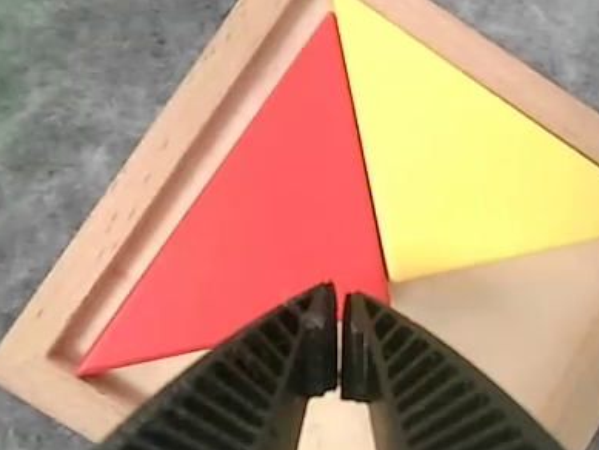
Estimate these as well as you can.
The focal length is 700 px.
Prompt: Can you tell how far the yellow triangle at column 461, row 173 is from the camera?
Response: The depth at the yellow triangle at column 461, row 173 is 0.156 metres.

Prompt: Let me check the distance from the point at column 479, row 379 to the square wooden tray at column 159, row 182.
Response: Measured point to point, the point at column 479, row 379 and the square wooden tray at column 159, row 182 are 0.086 metres apart.

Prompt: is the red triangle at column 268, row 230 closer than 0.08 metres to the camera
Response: No

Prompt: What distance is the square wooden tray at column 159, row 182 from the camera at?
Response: The square wooden tray at column 159, row 182 has a depth from the camera of 0.158 metres.

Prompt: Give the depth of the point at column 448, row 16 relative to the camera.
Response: From the lens, the point at column 448, row 16 is about 0.159 metres away.

